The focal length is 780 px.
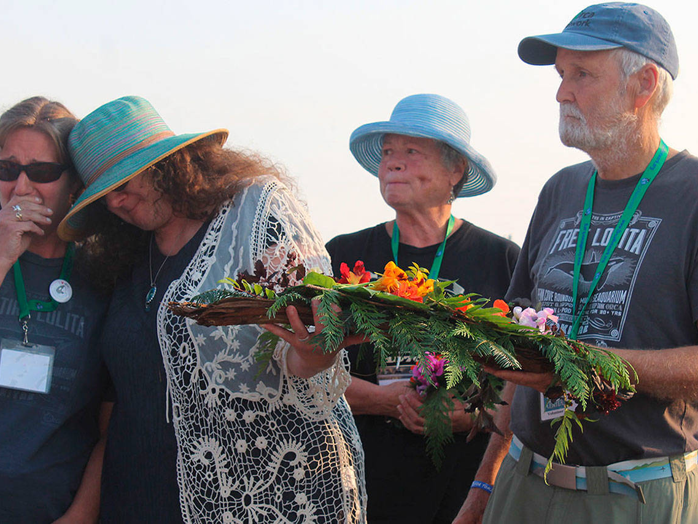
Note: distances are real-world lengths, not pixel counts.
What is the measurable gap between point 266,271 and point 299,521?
0.96 m

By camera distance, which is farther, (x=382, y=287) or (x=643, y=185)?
(x=643, y=185)

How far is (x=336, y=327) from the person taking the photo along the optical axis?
1.88 meters

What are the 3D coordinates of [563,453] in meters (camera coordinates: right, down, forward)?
(0.59, 0.52, 2.14)

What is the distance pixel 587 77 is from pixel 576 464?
4.01 ft

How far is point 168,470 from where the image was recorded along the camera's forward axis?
264 centimetres

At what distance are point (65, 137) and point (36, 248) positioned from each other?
45 centimetres

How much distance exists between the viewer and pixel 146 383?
2.68m

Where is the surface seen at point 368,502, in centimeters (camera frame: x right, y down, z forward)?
(9, 108, 352)

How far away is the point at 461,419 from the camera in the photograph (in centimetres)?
340

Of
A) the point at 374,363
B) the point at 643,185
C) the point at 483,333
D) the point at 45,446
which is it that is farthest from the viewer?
the point at 374,363

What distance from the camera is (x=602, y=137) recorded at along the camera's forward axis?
2.48 meters

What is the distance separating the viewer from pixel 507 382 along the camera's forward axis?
2935 mm

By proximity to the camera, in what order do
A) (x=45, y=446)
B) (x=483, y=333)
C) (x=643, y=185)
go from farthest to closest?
(x=45, y=446) > (x=643, y=185) > (x=483, y=333)

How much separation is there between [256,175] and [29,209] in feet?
2.79

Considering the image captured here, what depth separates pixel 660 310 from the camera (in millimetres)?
2250

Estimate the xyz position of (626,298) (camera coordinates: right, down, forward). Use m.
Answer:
(0.82, 0.11, 2.31)

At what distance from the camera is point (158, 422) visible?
266cm

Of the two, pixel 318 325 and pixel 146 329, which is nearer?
pixel 318 325

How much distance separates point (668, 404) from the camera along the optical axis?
7.46 ft

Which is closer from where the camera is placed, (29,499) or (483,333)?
(483,333)

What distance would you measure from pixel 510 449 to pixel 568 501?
37cm

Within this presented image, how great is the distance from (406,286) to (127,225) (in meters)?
1.55
